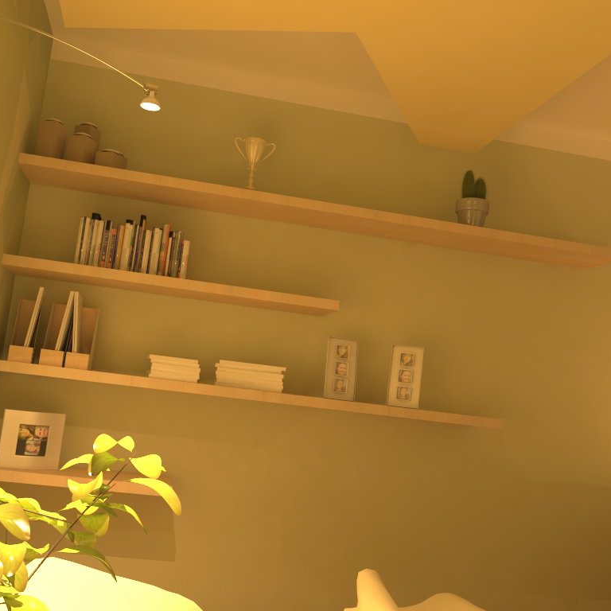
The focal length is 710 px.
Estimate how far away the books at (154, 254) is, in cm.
292.1
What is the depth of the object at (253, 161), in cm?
304.3
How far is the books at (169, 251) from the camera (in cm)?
293.0
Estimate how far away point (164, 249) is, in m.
2.92
